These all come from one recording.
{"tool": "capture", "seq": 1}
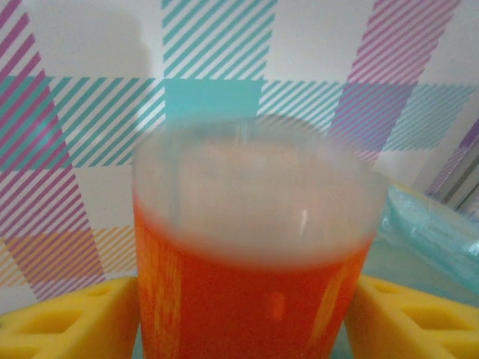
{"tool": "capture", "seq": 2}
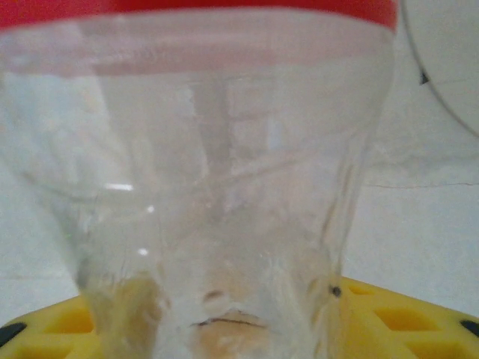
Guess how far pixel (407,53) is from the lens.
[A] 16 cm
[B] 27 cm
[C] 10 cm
A
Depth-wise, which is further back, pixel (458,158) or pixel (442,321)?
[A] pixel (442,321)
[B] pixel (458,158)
B
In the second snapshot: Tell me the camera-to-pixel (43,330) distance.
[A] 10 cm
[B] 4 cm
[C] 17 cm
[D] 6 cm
D
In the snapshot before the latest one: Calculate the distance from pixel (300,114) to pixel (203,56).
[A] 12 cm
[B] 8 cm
A
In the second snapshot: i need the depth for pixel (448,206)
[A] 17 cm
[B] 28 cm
A
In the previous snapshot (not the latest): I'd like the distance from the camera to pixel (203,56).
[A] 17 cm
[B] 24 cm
B
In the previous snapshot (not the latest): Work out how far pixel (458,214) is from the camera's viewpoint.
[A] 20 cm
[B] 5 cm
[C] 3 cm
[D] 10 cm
A
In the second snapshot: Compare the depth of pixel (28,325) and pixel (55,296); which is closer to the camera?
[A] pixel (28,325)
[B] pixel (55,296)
A
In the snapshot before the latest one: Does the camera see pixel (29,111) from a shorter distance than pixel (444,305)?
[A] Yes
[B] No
B
